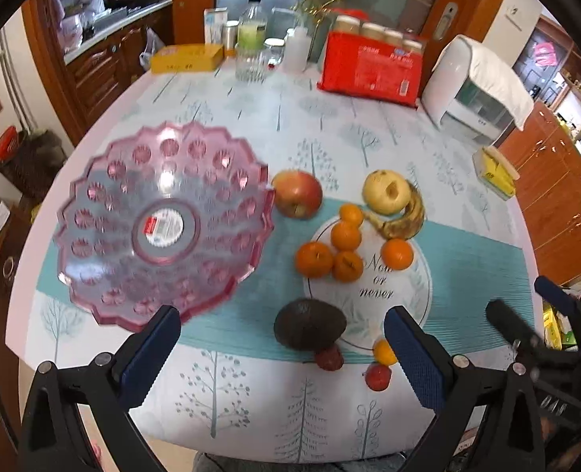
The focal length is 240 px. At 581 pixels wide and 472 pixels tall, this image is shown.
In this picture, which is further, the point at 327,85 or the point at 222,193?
the point at 327,85

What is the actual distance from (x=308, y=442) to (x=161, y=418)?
0.561ft

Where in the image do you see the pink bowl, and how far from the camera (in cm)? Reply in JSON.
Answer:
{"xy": [161, 228], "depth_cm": 28.7}

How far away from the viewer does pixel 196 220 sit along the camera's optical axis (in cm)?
30.3

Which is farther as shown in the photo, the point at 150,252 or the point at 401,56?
the point at 401,56

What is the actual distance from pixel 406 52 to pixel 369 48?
0.367 feet

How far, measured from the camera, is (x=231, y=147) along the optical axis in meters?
0.29

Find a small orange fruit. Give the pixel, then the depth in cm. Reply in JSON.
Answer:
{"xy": [381, 352], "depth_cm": 24.8}

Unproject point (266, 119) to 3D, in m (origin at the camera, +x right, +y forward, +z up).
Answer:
(-0.043, 0.421, 0.219)

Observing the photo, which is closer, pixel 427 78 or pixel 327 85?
pixel 327 85

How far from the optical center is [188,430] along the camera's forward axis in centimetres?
18.9

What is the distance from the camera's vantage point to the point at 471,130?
511 mm

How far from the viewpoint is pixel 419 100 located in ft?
2.02

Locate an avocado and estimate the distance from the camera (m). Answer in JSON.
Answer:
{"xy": [308, 323], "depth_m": 0.227}

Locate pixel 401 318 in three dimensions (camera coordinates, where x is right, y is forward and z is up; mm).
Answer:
(49, 95, -36)

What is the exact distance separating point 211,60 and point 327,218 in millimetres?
486

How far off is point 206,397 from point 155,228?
0.719 ft

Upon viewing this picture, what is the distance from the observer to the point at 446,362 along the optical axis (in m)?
0.06

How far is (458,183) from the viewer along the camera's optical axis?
0.46 m

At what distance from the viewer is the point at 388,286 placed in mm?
312
